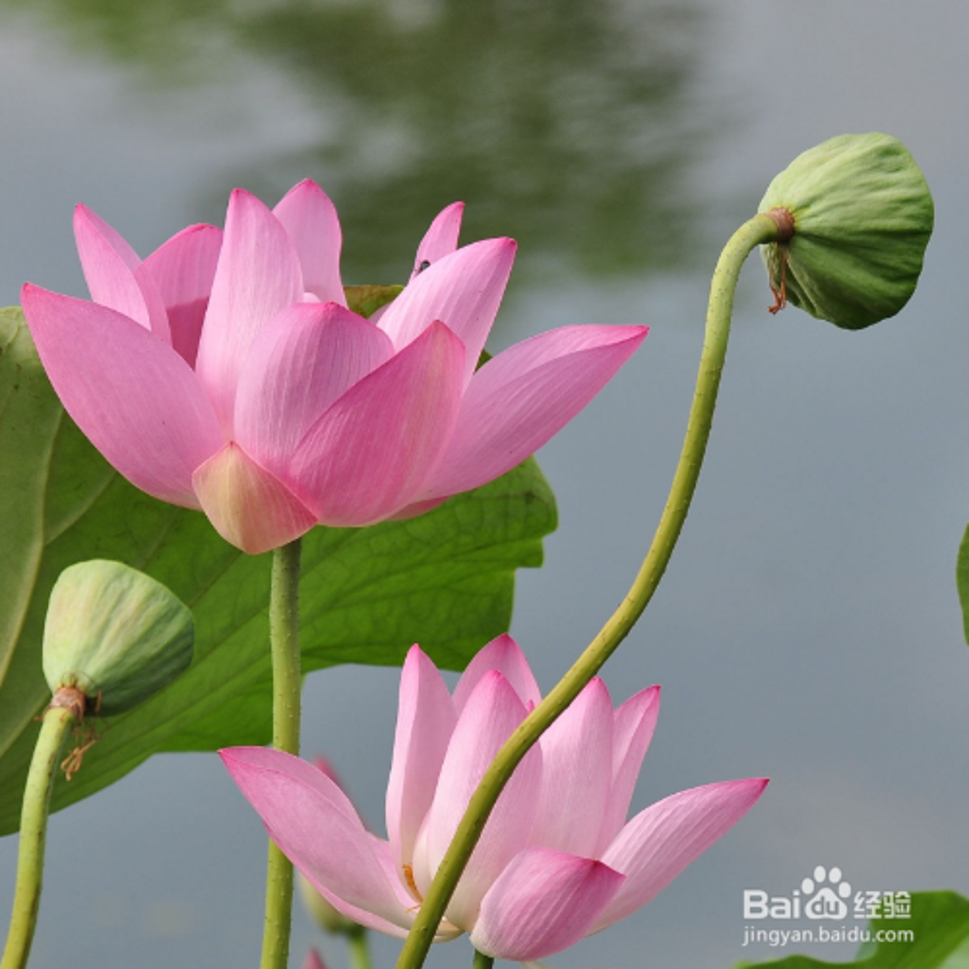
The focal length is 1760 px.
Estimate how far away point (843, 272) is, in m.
0.639
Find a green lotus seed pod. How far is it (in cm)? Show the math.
Location: (849, 229)
Opposite edges: (830, 320), (871, 134)
Size in the image = √((871 - 830)² + (320 - 134)²) = 190 px
Physical size ≈ 6.9 cm
Distance = focal length · physical size / size in the image = 1760 · 6.9 / 190 = 63.9 cm
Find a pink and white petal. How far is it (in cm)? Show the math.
Location: (464, 781)
Opposite edges: (466, 929), (499, 673)
Size in the image = √((499 - 466)² + (929 - 673)²) = 258 px
Physical size ≈ 9.4 cm
Distance = focal length · physical size / size in the image = 1760 · 9.4 / 258 = 64.1 cm
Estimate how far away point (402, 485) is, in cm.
64.1
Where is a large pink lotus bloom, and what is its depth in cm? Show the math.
Location: (303, 373)
Opposite edges: (41, 349), (593, 396)
Size in the image = √((593 - 41)² + (396 - 349)²) = 554 px
Physical size ≈ 20.2 cm
Distance = focal length · physical size / size in the image = 1760 · 20.2 / 554 = 64.2 cm
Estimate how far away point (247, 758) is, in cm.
61.1
